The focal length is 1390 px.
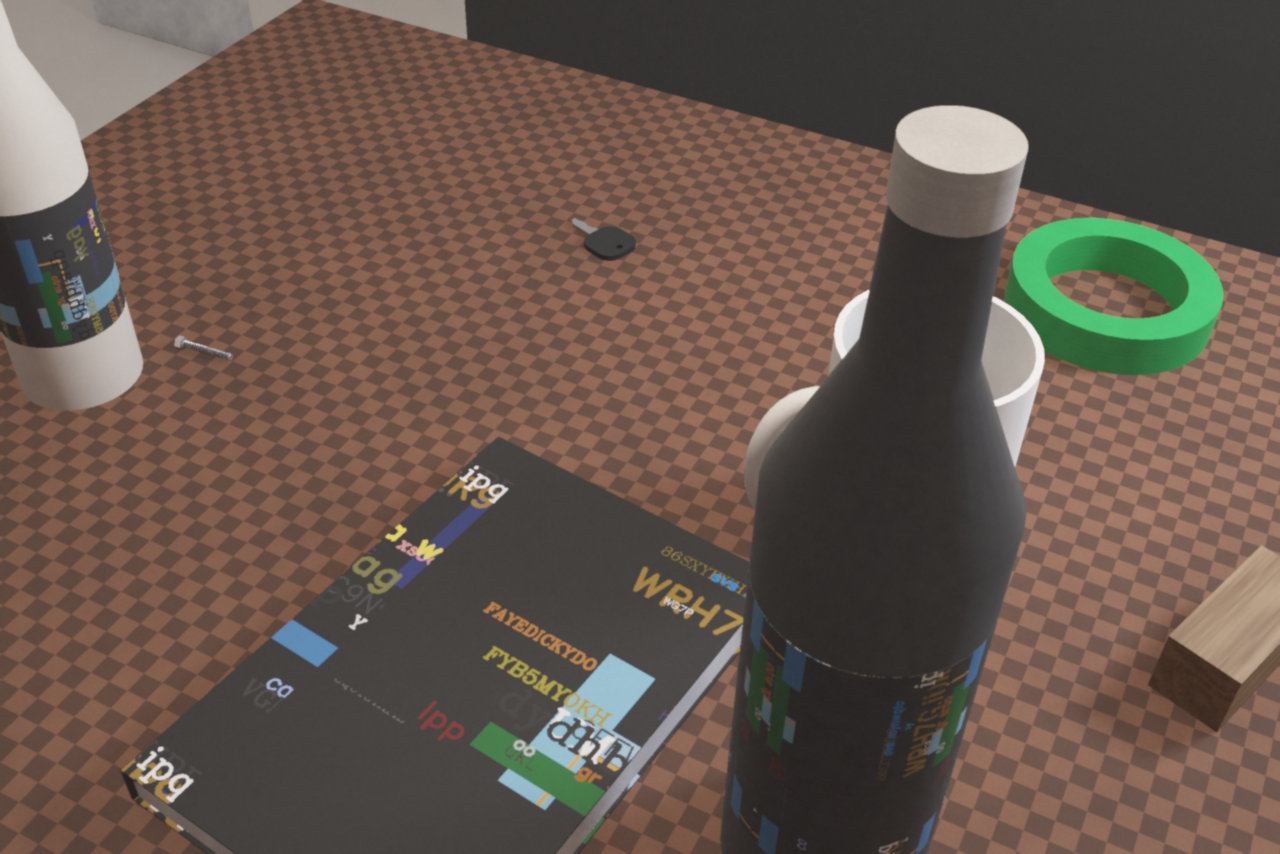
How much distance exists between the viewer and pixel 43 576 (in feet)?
2.007

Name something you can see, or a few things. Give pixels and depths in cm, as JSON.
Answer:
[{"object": "book", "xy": [461, 680], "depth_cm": 55.0}]

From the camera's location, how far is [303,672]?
0.551m

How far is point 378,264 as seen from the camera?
789 mm

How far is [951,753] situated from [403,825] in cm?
19.8

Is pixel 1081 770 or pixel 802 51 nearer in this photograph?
pixel 1081 770

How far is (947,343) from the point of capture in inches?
13.41

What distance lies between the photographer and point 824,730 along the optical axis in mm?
415

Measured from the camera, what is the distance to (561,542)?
1.988 ft

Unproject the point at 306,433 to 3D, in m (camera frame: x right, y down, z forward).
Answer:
(-0.164, 0.003, 0.683)

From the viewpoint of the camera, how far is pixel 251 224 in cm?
81.6

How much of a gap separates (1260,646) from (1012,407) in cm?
14.1

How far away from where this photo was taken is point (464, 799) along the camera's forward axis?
0.510 meters

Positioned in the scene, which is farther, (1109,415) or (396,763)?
(1109,415)

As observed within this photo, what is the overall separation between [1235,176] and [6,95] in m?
0.832

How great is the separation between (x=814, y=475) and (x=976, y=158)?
0.324ft

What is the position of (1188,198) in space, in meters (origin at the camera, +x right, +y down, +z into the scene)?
(0.415, -0.173, 1.052)
